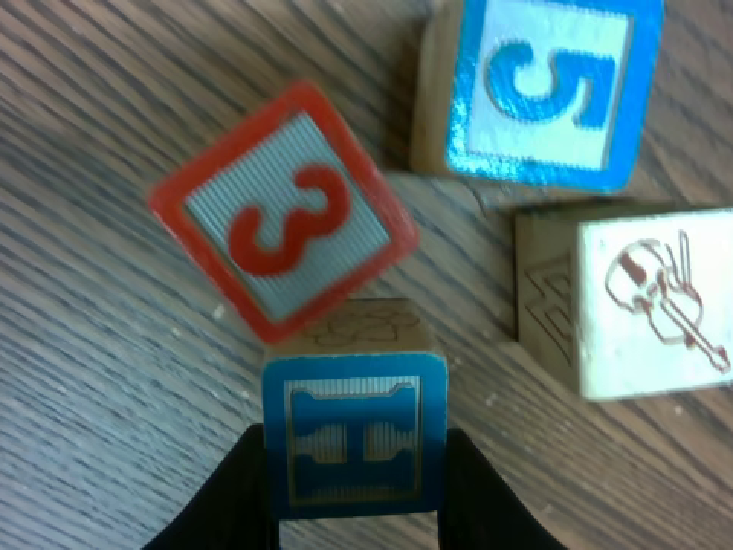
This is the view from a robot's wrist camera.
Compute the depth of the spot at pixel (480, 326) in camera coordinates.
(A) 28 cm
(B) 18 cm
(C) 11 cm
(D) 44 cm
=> (C) 11 cm
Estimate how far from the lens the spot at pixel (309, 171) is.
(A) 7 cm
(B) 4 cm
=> (A) 7 cm
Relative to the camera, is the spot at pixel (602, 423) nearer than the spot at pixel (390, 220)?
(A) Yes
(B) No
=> (B) No
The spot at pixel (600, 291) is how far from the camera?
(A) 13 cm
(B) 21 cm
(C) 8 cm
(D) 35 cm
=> (C) 8 cm
